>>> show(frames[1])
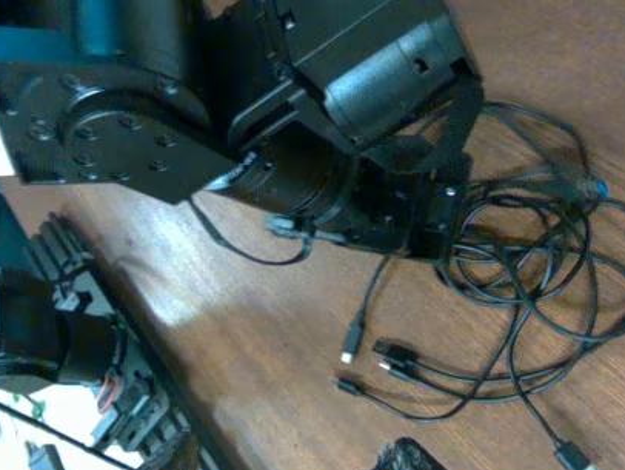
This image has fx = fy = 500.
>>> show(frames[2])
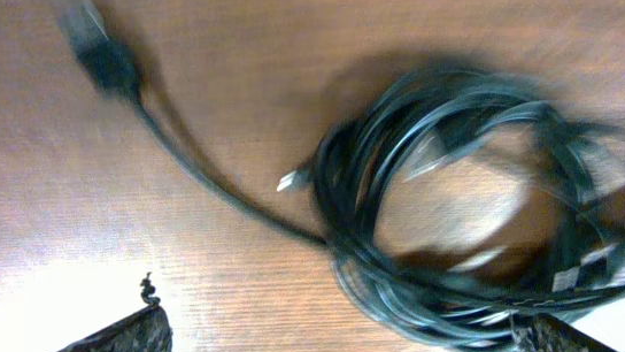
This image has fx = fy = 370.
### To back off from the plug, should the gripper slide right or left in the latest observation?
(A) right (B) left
A

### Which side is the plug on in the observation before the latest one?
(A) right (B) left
A

